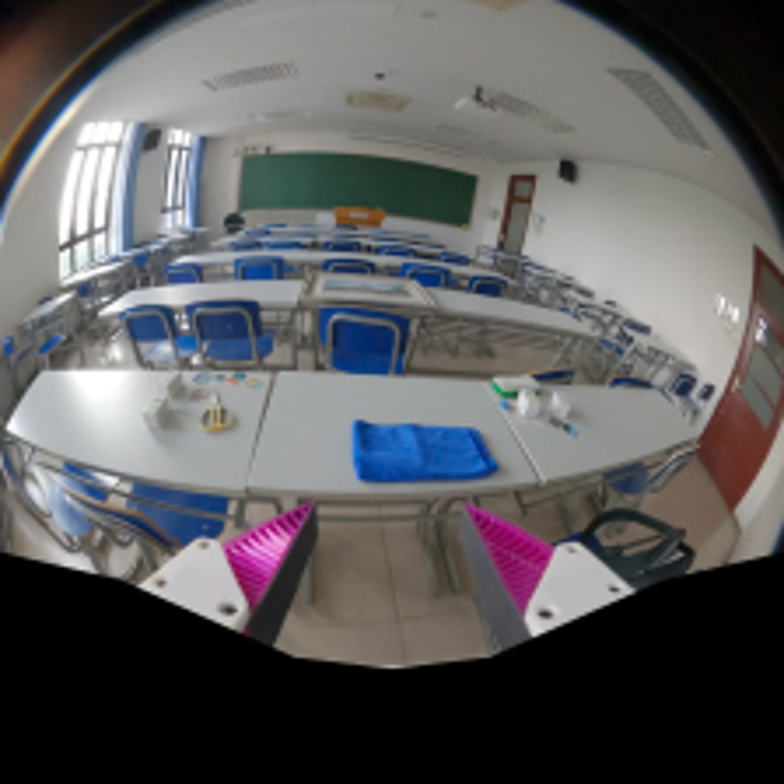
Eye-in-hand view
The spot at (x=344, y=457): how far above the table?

It's 0.0 cm up.

